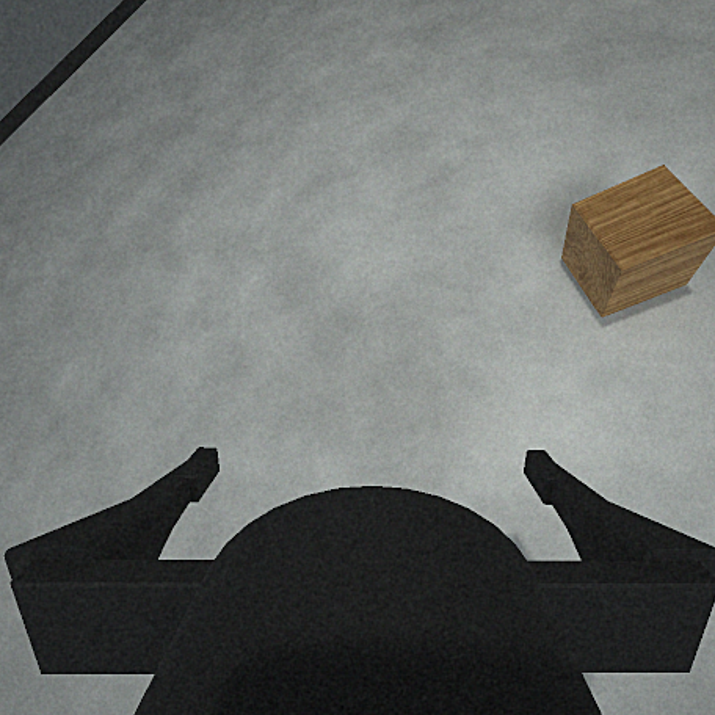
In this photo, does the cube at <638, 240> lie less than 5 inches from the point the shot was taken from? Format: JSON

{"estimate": false}

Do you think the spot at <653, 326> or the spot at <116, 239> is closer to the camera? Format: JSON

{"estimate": "spot at <653, 326>"}

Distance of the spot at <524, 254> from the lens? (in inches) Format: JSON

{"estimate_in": 10.0}

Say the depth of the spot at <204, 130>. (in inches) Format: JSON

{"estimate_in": 17.9}

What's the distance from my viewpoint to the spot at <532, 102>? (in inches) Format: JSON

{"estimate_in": 12.0}

